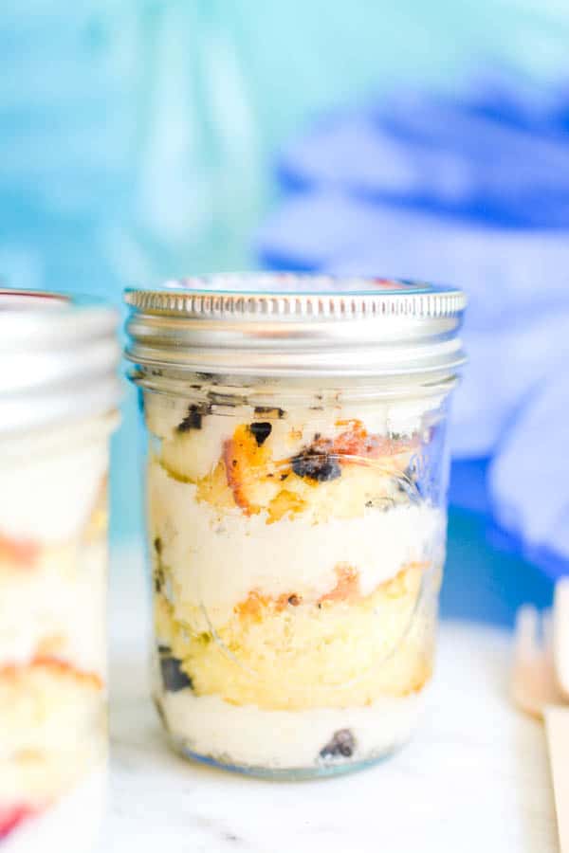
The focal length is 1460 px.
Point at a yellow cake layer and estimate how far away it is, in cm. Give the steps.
Location: (311, 644)
Edges: (174, 656), (433, 630)
Size in the image = sqrt((433 - 174)**2 + (656 - 630)**2) = 260 px
True size ~ 5.5 cm
Distance = focal length * true size / size in the image = 1460 * 5.5 / 260 = 30.9 cm
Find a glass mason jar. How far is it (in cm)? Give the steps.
Location: (293, 513)
Edges: (289, 774), (297, 278)
Size in the image = sqrt((297 - 289)**2 + (774 - 278)**2) = 496 px
True size ~ 10.3 cm
Distance = focal length * true size / size in the image = 1460 * 10.3 / 496 = 30.3 cm
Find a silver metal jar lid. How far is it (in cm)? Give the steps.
Location: (296, 327)
Edges: (128, 324), (458, 327)
Size in the image = sqrt((458 - 128)**2 + (327 - 324)**2) = 330 px
True size ~ 6.6 cm
Distance = focal length * true size / size in the image = 1460 * 6.6 / 330 = 29.2 cm
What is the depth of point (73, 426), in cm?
25.7
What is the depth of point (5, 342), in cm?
24.6
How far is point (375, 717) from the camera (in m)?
0.32
